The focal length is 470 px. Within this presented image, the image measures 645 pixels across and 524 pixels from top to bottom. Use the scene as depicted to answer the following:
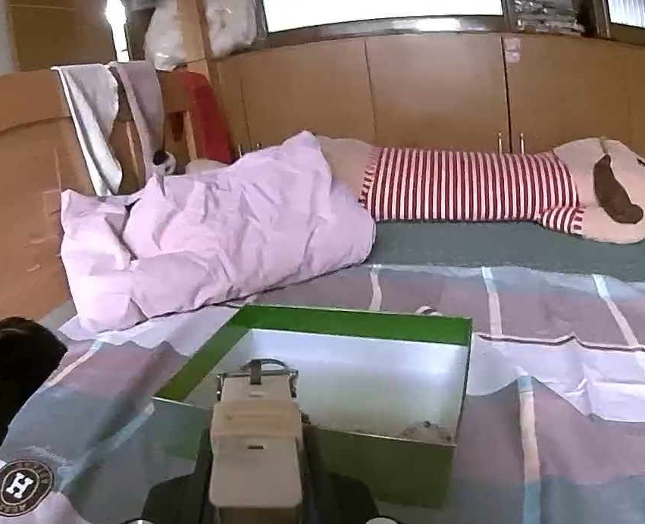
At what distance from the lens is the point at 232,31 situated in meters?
1.256

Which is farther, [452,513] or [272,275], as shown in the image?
[272,275]

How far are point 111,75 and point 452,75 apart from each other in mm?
862

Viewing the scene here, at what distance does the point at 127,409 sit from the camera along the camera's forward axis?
18.85 inches

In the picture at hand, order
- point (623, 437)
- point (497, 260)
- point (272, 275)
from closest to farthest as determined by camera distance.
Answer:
point (623, 437)
point (272, 275)
point (497, 260)

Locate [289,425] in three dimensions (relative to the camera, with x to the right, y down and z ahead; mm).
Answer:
(-7, 39, 105)

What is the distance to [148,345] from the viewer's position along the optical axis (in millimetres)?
625

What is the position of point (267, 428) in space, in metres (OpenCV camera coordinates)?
(-0.012, 0.039, 0.104)

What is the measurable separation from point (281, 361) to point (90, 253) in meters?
0.391

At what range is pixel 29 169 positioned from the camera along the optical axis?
0.677 metres

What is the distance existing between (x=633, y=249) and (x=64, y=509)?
1046 millimetres

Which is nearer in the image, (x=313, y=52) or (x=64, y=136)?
(x=64, y=136)

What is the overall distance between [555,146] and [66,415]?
1.301 metres

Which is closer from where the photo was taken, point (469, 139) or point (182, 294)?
point (182, 294)

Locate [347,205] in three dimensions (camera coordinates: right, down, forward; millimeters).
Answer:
(46, -101, 839)

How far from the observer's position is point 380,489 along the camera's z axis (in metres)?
0.342

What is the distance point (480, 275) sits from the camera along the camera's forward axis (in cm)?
75.8

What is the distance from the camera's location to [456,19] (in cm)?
118.9

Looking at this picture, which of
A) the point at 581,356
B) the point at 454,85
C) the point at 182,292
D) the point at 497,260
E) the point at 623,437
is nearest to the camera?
the point at 623,437

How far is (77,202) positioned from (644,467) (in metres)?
0.899

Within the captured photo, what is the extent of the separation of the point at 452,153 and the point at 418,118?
0.615 ft

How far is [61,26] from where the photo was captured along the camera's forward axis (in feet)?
6.604

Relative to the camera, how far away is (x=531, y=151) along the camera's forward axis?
1197mm
